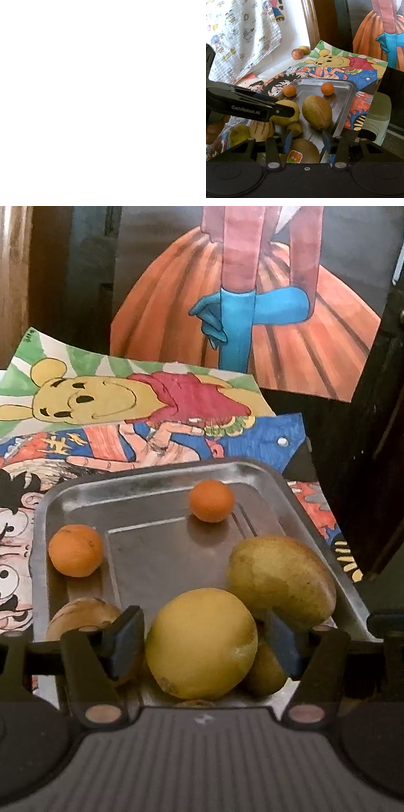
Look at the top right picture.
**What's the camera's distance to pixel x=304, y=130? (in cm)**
21.6 cm

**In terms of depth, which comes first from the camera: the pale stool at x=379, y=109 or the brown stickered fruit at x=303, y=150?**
The brown stickered fruit

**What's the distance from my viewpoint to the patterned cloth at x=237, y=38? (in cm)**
36.1 cm

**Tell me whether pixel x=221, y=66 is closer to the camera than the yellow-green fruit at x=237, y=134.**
Nope

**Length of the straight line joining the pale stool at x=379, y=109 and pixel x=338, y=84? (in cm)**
40.2 cm

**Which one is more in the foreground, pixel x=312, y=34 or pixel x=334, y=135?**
Pixel x=334, y=135

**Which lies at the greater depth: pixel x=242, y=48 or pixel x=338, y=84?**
Pixel x=242, y=48

